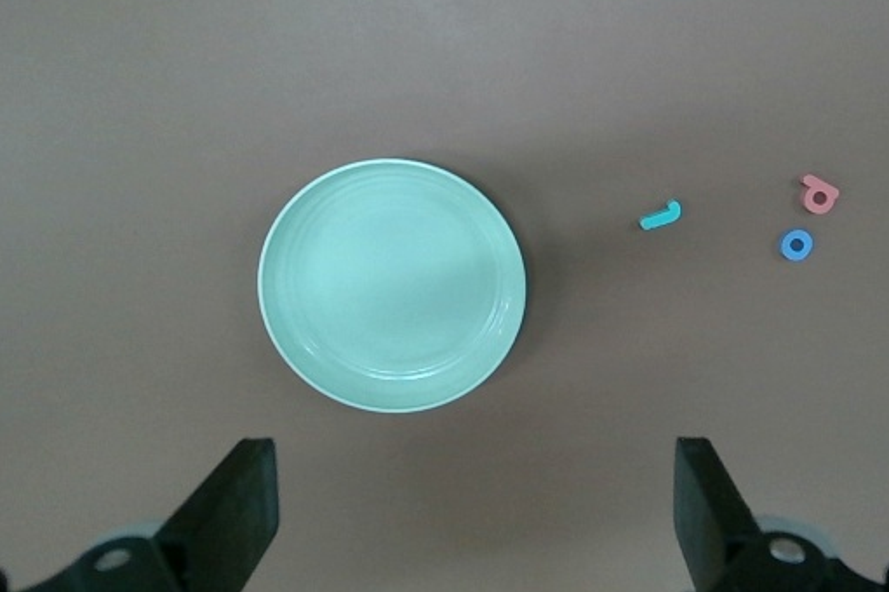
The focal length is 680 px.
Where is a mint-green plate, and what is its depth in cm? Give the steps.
Position in the image: (394, 275)
Endpoints: (260, 285), (524, 285)
Span in the image = 524 - 260 = 264 px
Real span ≈ 19.5 cm
Depth = focal length × real span / span in the image = 680 × 19.5 / 264 = 50.2 cm
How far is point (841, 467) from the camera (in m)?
0.579
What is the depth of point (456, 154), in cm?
50.8
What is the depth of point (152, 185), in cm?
50.0
